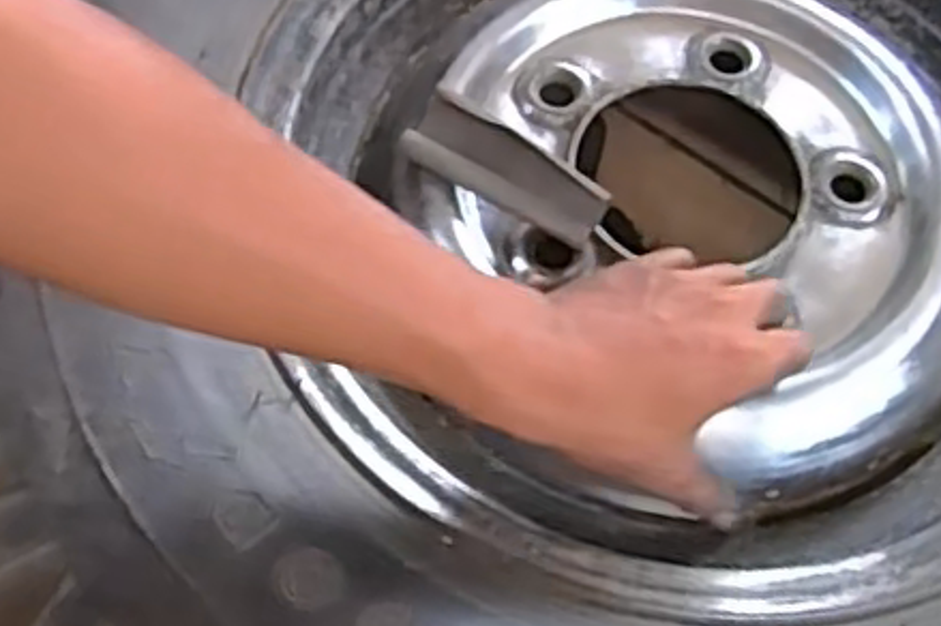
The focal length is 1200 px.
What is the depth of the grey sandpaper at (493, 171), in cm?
58.3
